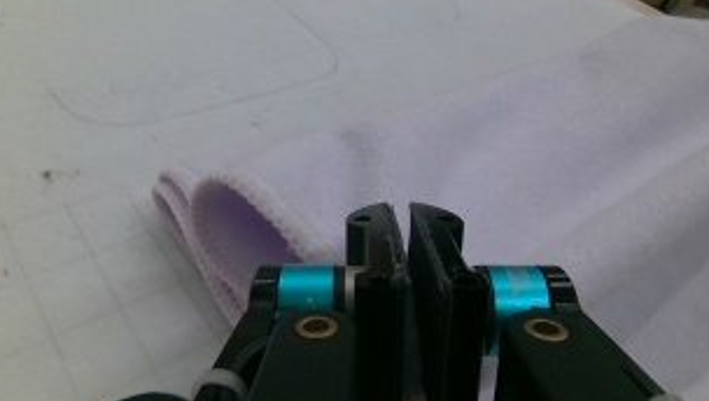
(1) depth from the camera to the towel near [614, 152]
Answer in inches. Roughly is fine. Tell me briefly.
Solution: Maybe 9 in.
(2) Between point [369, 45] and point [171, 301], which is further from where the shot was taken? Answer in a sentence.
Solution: I think point [369, 45].
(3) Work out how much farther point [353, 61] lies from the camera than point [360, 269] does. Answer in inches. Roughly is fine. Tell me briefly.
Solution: About 8 in.
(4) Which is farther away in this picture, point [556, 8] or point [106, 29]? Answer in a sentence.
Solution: Point [556, 8] is the more distant one.
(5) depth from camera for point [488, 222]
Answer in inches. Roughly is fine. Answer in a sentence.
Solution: Its depth is about 7 in.
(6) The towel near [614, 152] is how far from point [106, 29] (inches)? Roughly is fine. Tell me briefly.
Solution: ~10 in
